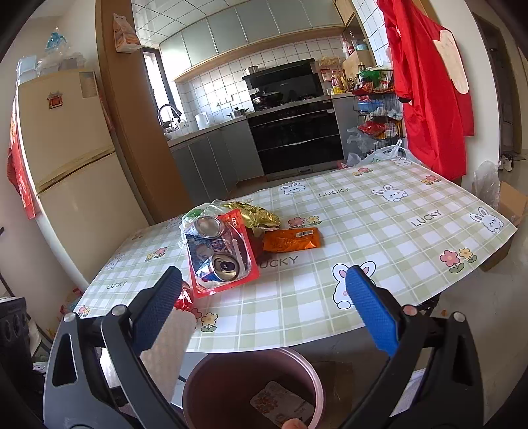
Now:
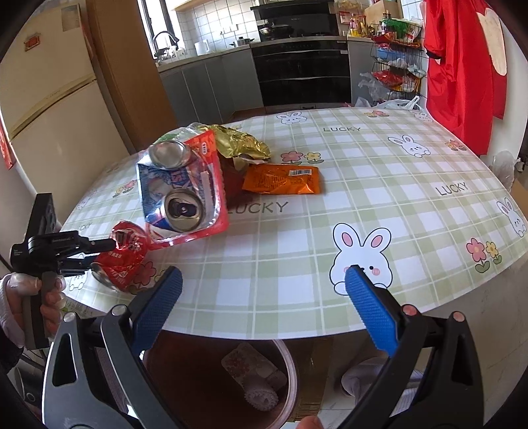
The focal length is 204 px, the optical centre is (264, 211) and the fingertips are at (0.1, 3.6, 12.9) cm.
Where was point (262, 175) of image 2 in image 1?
[276, 239]
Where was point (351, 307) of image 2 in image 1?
[352, 312]
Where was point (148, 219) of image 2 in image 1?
[198, 274]
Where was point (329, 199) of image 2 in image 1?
[328, 249]
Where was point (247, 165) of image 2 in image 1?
[263, 232]
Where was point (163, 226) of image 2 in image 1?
[212, 278]
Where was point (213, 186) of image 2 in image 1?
[244, 248]
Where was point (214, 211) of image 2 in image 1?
[247, 265]
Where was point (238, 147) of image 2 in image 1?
[256, 219]
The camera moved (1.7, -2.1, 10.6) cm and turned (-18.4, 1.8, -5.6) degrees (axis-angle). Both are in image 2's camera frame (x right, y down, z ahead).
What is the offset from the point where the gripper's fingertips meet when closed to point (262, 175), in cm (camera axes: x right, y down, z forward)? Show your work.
In image 1: (276, 239)
Lens distortion: small
Without the rotation = (276, 239) rotated by (18.4, -1.8, 5.6) degrees = (270, 174)
Shift in x = 270 - 262 = 8 px, too small to triangulate
Depth ≈ 32.5 cm
Right of the camera = (x - centre x) * depth / focal length = (262 - 264) * 32.5 / 204 = -0.3 cm
Down from the camera = (y - centre y) * depth / focal length = (175 - 211) * 32.5 / 204 = -5.7 cm
Offset = (right, down, depth) - fingertips = (-0.3, -5.7, 32.5) - (0.1, 3.6, 12.9) = (-0.4, -9.3, 19.6) cm
Is that point where the fingertips would close? no
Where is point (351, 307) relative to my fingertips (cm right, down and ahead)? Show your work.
In image 1: (352, 312)
Lens distortion: too large to triangulate
Depth ≈ 17.0 cm
Right of the camera ≈ 8.6 cm
Down from the camera ≈ 9.4 cm
Offset = (right, down, depth) - fingertips = (8.6, 9.4, 17.0) - (0.1, 3.6, 12.9) = (8.5, 5.8, 4.1) cm
Is that point where the fingertips would close? no
